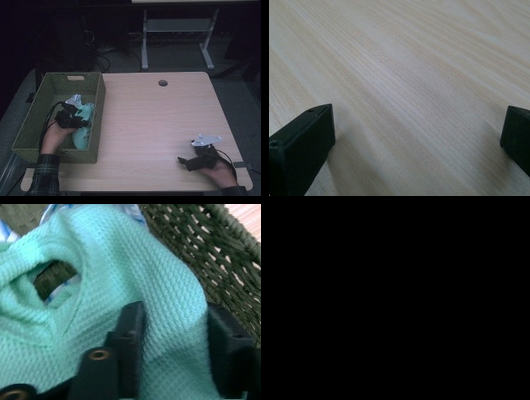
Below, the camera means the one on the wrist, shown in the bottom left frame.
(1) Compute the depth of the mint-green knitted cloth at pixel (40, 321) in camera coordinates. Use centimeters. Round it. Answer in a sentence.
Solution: The distance from the camera to the mint-green knitted cloth at pixel (40, 321) comes out to 12 cm.
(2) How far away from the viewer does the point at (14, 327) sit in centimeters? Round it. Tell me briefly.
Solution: The camera depth at the point at (14, 327) is 12 cm.
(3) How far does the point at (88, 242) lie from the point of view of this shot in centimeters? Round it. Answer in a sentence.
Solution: The estimated depth of the point at (88, 242) from the camera is 12 cm.
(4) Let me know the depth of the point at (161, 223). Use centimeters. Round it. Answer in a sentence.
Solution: Seen from the camera, the point at (161, 223) lies at a depth of 16 cm.
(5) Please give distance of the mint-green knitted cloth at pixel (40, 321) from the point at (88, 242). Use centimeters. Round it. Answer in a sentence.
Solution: The vector from the mint-green knitted cloth at pixel (40, 321) to the point at (88, 242) has a length of 5 cm.
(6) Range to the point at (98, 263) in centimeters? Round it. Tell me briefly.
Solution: The point at (98, 263) sits 11 cm from the camera.
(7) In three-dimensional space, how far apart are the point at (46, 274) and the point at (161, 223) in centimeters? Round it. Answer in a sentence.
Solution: The distance of the point at (46, 274) from the point at (161, 223) is about 9 cm.
